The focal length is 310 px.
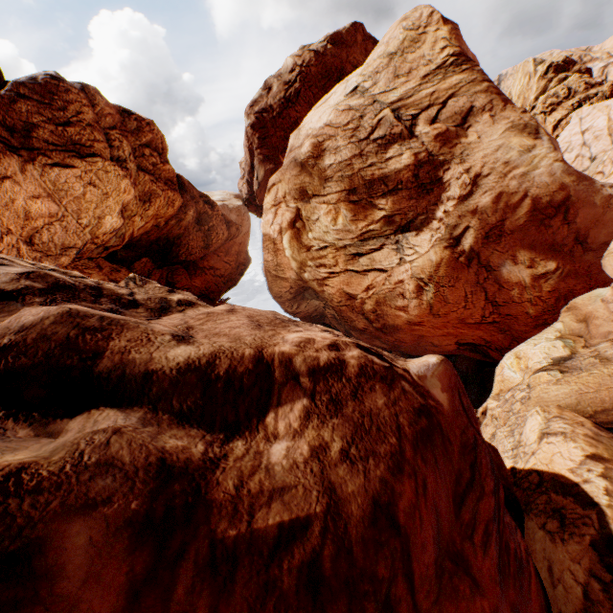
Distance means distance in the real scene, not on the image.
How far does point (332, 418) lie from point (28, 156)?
1118 inches

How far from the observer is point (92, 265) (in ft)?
99.1

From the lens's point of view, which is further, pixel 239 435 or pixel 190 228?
pixel 190 228

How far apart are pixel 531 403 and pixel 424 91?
23428mm

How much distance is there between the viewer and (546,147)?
1942 cm

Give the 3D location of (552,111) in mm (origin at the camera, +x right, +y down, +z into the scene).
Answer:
(42333, -33585, 52812)

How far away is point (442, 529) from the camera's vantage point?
5219mm

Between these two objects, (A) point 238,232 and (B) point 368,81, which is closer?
(B) point 368,81

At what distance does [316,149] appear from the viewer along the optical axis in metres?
24.9

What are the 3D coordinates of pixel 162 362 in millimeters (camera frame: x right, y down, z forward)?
(-2379, 925, 5059)

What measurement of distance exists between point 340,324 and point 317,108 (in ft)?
67.7

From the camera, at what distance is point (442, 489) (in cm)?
541

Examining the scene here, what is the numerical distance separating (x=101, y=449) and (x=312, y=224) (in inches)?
928

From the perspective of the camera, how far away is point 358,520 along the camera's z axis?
412 centimetres

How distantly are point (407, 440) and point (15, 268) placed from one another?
9099 mm

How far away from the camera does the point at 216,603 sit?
3.31m

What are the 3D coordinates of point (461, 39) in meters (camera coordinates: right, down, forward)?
(12.40, -21.38, 24.56)

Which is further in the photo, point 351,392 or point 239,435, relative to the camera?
point 351,392

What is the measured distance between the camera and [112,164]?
2380 cm

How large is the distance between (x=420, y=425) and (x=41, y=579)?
5327 millimetres

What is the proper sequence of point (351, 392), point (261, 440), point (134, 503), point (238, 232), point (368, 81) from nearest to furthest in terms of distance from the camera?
point (134, 503)
point (261, 440)
point (351, 392)
point (368, 81)
point (238, 232)

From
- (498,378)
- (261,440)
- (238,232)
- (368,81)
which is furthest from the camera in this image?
(238,232)

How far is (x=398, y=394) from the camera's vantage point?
5.97 meters
